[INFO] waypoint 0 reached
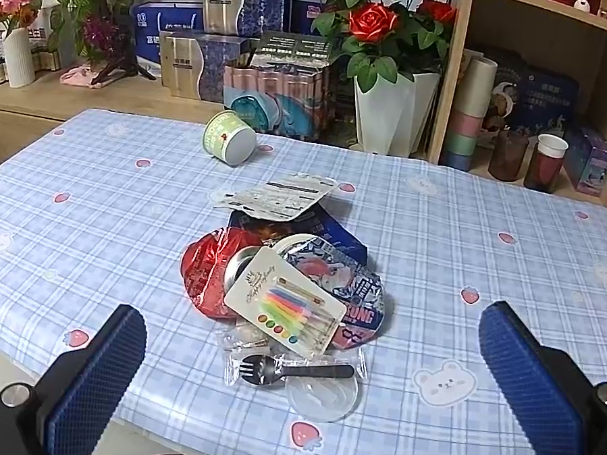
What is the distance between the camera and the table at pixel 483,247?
22.6 inches.

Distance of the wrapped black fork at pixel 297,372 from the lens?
14.2 inches.

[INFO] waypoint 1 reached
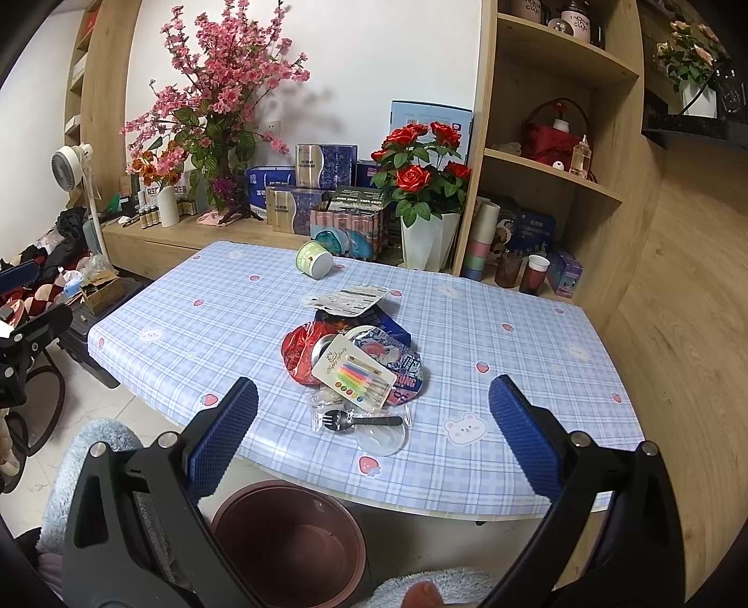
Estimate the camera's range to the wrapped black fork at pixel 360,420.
14.2 inches.

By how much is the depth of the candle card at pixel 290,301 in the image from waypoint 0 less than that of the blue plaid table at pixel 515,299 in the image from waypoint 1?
12.2 inches.

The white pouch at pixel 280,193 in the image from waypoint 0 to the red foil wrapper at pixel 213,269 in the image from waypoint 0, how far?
6.3 inches.

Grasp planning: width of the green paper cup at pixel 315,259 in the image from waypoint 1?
3.7 inches.

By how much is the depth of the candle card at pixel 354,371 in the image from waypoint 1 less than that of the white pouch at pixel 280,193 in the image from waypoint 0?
6.4 inches.

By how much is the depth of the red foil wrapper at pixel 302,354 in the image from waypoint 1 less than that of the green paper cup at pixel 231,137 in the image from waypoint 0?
9.0 inches.

